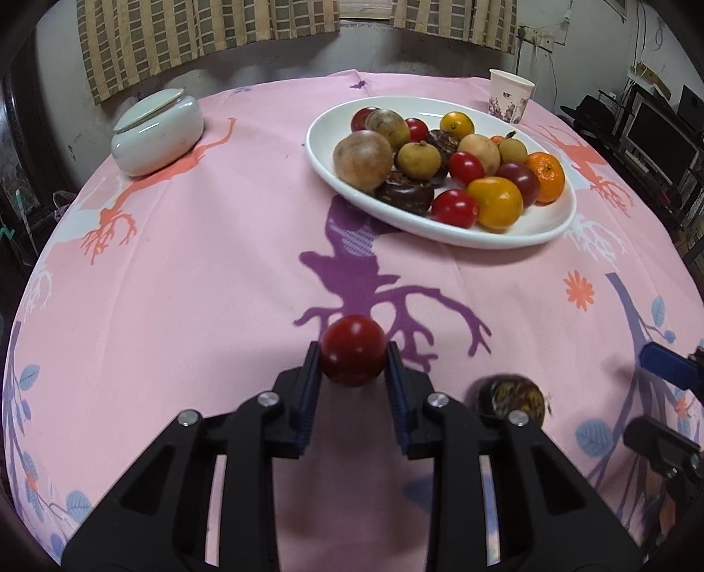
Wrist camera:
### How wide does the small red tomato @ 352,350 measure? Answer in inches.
1.1 in

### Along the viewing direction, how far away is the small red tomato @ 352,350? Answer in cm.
10.4 cm

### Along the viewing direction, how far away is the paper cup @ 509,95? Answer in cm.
26.8 cm

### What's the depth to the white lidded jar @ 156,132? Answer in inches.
8.6 in

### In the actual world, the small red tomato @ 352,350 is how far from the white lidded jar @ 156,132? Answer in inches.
12.8 in

